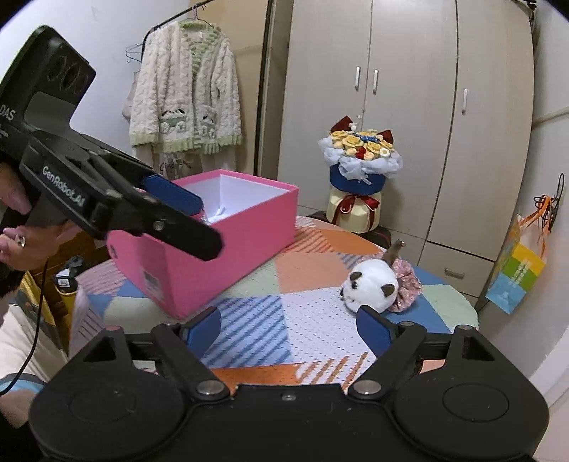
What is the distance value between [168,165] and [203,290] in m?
1.503

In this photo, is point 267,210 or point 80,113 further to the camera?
point 80,113

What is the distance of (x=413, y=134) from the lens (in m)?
0.869

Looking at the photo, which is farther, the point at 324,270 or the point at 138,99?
the point at 138,99

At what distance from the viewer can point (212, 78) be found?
3.372ft

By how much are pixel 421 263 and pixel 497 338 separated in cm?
48.3

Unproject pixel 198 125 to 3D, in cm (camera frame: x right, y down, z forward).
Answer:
(-40.8, -57.9, 107.4)

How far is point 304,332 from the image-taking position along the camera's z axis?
31.9 cm

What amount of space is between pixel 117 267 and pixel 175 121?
84.8 centimetres

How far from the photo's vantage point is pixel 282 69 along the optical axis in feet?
3.846

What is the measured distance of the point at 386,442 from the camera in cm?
3.8

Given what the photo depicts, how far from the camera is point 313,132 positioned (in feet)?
3.416

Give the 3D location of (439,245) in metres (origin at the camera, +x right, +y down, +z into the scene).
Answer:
(0.638, -0.028, 0.991)

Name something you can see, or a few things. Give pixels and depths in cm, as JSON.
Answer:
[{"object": "pink box", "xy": [244, 244], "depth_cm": 37.7}, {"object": "hanging knitted cardigan", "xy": [184, 103], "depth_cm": 95.9}, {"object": "flower bouquet", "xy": [359, 167], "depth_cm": 75.4}]

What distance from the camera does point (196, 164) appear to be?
4.774 ft

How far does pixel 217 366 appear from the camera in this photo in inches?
10.24

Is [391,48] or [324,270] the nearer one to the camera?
[324,270]

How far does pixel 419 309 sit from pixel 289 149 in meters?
0.942
